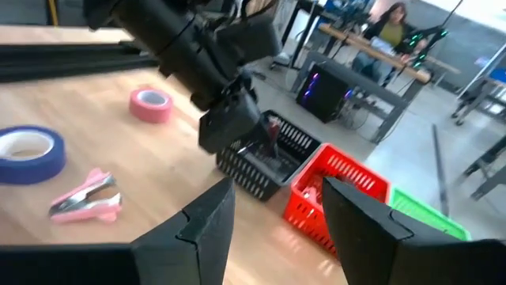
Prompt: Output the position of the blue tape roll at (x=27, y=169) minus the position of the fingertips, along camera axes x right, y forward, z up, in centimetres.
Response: -22.4, 12.7, -0.6

